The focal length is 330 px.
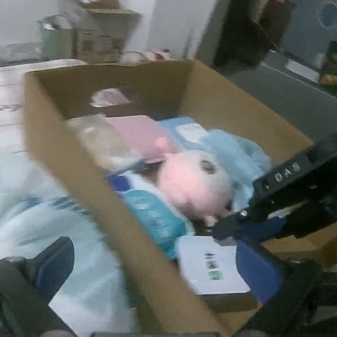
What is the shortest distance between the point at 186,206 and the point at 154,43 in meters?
1.548

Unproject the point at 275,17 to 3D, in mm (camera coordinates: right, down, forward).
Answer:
(871, -1210, 2365)

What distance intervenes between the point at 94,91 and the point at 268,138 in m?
0.253

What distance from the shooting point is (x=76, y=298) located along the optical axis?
18.2 cm

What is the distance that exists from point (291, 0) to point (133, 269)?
8.614 ft

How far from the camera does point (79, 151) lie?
27.3cm

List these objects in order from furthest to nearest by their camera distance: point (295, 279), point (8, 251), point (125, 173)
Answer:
point (125, 173) → point (8, 251) → point (295, 279)

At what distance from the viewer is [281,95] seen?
1.283 metres

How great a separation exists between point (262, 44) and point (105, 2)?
1270 mm

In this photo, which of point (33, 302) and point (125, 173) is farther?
point (125, 173)

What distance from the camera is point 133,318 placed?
193 mm

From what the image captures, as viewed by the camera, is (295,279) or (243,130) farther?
(243,130)

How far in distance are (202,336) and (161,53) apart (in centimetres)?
176.9

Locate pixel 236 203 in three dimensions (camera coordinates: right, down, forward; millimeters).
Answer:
(82, 42, 390)

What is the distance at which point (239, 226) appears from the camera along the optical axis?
0.898 feet

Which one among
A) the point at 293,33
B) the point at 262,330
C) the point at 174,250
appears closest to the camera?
the point at 262,330

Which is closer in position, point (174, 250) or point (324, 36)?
point (174, 250)

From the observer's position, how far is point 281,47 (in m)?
2.397

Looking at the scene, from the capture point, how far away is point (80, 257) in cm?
20.7

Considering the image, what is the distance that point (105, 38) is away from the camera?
1743 millimetres

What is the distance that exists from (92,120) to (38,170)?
185mm

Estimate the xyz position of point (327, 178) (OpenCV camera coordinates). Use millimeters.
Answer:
(120, 8, 230)

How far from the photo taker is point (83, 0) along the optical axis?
1576mm
